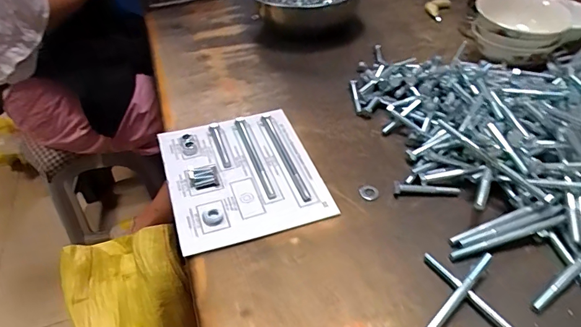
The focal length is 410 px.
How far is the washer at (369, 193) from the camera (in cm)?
51.8
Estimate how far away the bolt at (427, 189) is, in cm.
51.1
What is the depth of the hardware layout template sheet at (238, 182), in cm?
54.5
